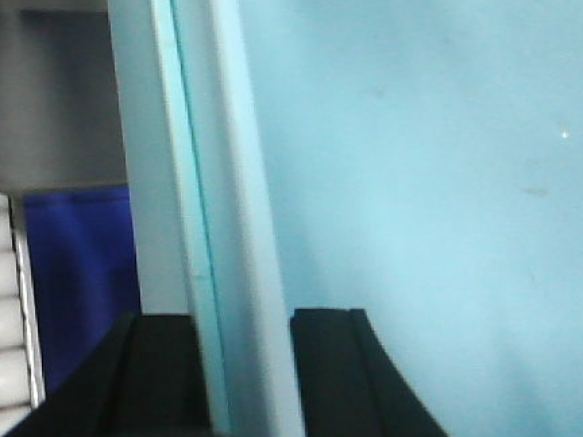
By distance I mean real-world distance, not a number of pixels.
Question: Measure the straight-line distance from the spot at 149,26 to the spot at 490,434. No need to be exact. Reply in plain English.
Answer: About 7 inches apart.

Question: farther from camera: the spot at 147,99 or the spot at 447,198? Reply in plain English.
Answer: My answer is the spot at 447,198.

Question: the spot at 490,434 further from lens than the spot at 149,26
Reply YES or NO.
Answer: YES.

Question: how far away is the spot at 437,112 from the camera in this shot
No need to be exact. Reply in plain English.
Answer: 9 inches, roughly.

